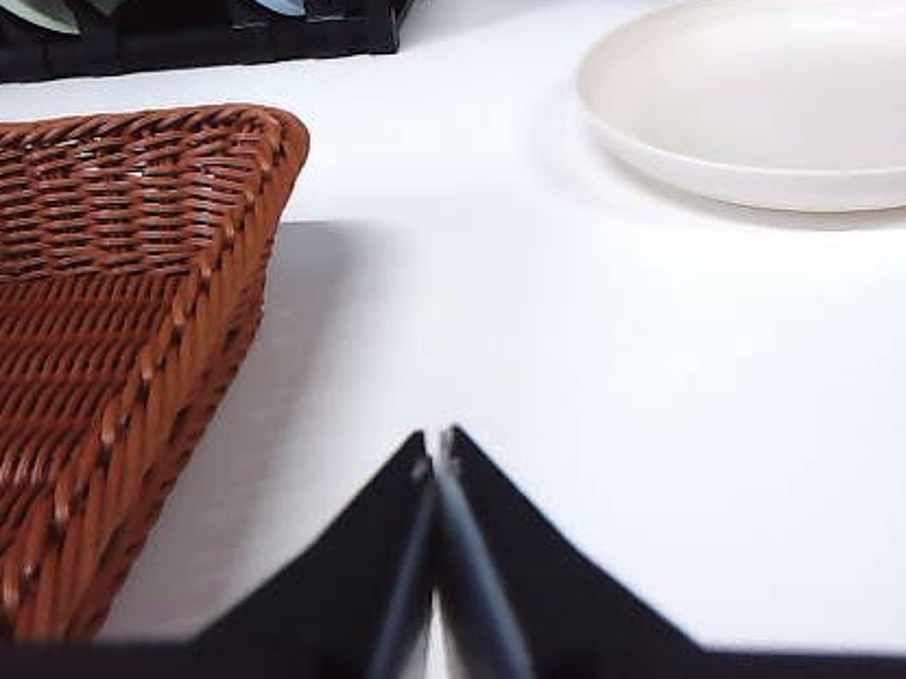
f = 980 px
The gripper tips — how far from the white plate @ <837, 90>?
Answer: I estimate 36.9 cm.
